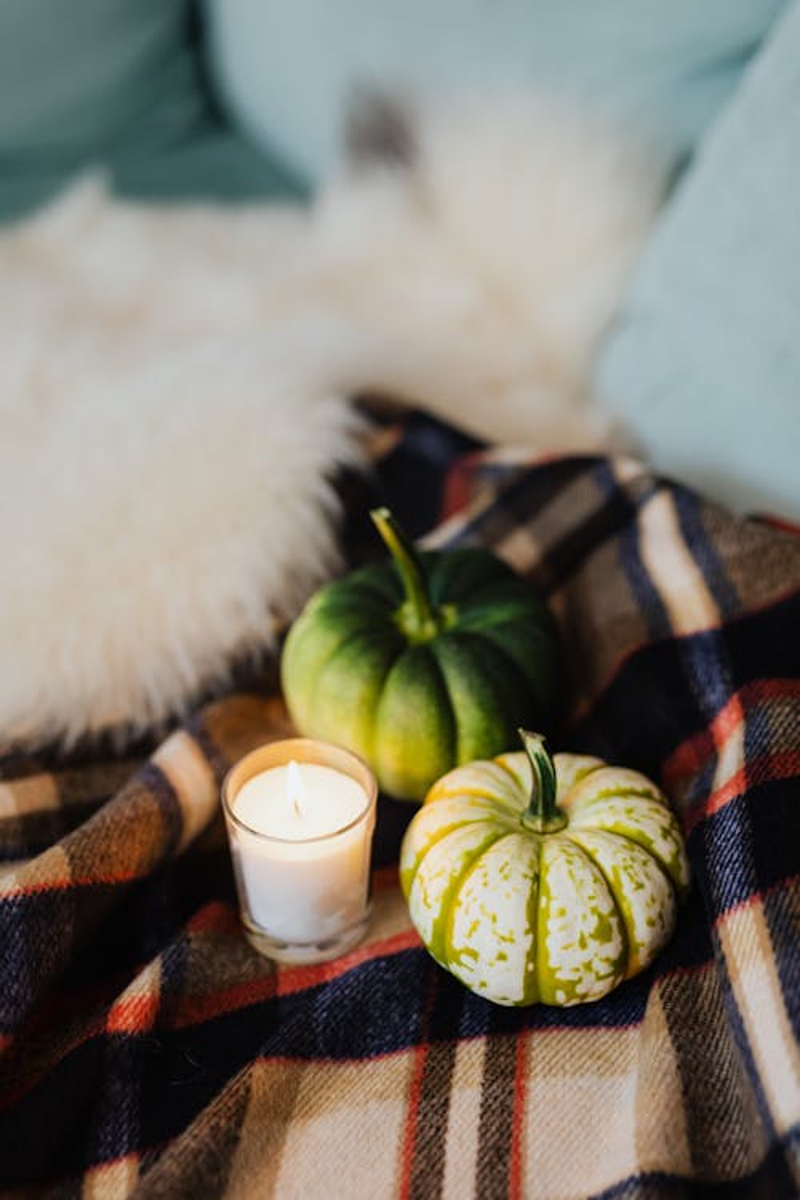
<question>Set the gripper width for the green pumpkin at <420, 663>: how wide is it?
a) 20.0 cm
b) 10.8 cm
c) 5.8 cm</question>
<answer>b)</answer>
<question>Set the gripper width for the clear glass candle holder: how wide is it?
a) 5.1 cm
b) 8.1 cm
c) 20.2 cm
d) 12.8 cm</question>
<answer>a)</answer>
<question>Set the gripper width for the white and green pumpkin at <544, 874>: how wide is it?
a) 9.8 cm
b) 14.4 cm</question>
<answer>a)</answer>
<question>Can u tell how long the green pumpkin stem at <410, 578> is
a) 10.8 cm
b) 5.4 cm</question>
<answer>b)</answer>
